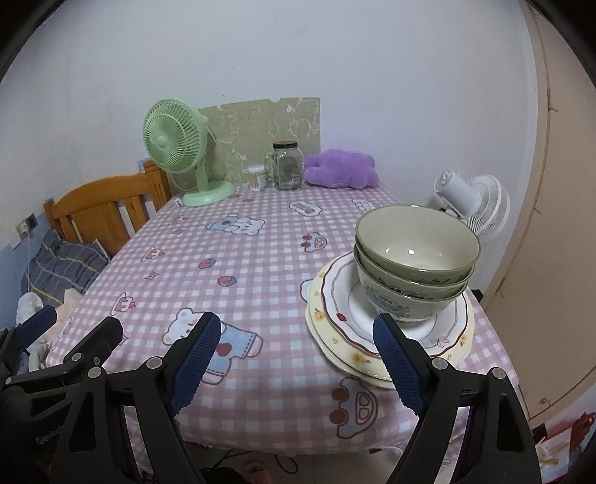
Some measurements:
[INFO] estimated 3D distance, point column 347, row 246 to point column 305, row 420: 0.301 meters.
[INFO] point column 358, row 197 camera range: 0.595 meters.
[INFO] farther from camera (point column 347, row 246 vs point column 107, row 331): Point column 347, row 246.
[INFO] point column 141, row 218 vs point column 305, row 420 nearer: Point column 305, row 420.
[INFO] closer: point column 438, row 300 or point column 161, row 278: Point column 438, row 300.
